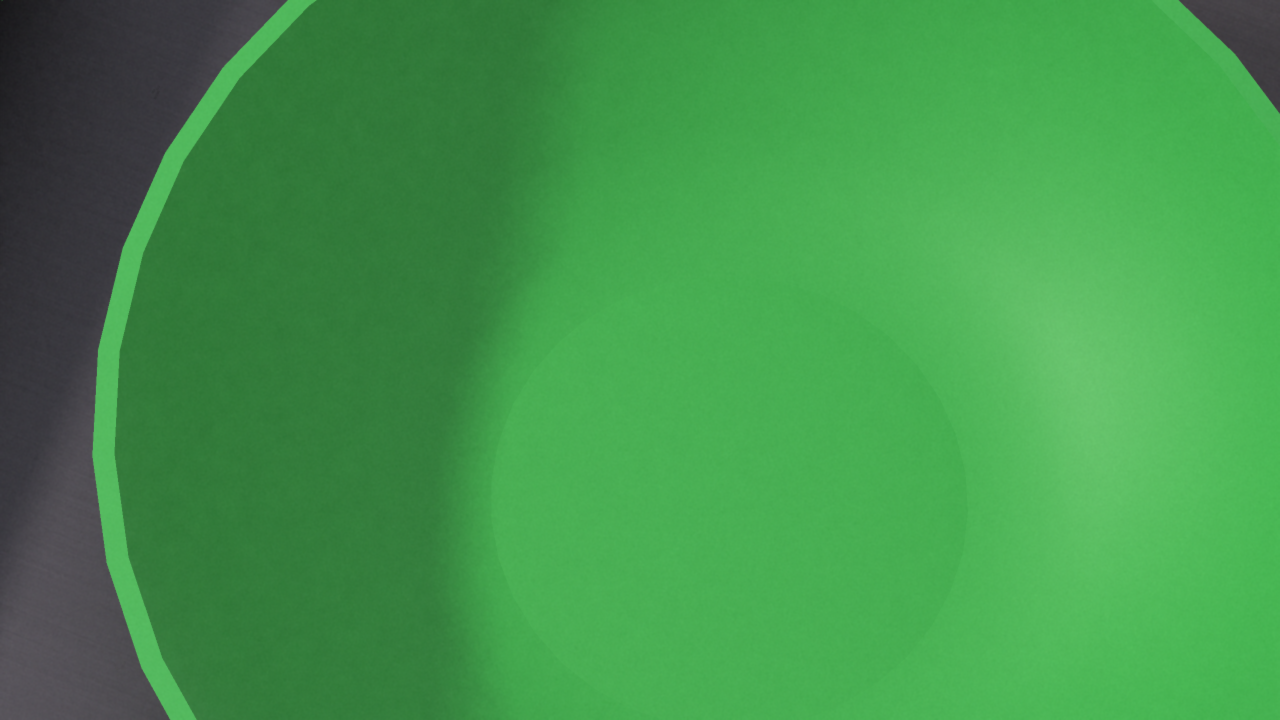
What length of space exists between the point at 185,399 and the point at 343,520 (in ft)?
0.11

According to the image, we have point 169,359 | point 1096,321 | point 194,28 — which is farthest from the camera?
point 194,28

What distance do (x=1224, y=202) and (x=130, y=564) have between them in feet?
0.55

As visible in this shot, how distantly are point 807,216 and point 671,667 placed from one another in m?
0.08

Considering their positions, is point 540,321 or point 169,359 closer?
point 169,359

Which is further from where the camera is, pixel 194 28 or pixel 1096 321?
pixel 194 28

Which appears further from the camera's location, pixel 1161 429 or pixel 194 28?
pixel 194 28

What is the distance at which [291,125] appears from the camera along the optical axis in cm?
42.7

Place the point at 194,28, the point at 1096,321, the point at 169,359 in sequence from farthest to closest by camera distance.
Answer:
the point at 194,28, the point at 1096,321, the point at 169,359

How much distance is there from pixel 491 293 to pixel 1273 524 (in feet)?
0.41

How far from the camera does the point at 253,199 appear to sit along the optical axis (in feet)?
1.39

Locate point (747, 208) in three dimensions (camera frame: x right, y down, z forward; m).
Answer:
(0.017, -0.024, 0.456)

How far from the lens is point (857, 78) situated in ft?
1.48

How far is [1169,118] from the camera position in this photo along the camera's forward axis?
0.43m

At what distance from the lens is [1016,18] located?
0.44m

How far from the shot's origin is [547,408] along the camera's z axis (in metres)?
0.45

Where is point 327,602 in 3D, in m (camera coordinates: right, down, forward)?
(-0.046, 0.036, 0.422)

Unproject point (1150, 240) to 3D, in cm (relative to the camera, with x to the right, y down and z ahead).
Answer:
(7.7, -1.8, 43.4)

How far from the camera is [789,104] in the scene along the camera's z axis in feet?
1.48

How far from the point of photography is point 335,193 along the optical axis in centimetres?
43.6

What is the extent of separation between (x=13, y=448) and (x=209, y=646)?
6.6 centimetres

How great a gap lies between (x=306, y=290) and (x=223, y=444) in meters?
0.03

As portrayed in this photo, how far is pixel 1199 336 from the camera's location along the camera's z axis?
0.43 m
